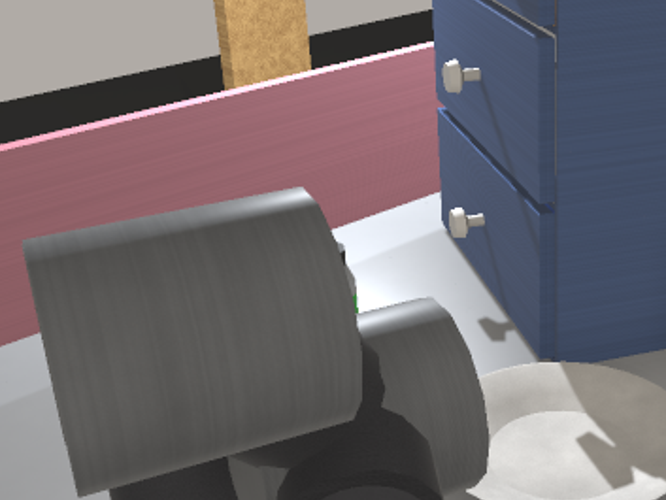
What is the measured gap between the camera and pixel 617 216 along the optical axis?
779 millimetres

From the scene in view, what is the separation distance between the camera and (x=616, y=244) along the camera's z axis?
0.788 m

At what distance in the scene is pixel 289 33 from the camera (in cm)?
282.9

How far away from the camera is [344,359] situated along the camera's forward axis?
393 millimetres

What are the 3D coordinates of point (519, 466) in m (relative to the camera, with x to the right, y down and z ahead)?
(0.126, 0.146, 0.710)

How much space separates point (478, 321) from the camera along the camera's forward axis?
0.906 meters

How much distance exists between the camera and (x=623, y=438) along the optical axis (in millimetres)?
726

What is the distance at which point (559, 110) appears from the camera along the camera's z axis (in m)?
0.737

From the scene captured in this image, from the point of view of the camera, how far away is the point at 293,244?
0.394 meters

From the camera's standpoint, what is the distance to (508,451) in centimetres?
72.6
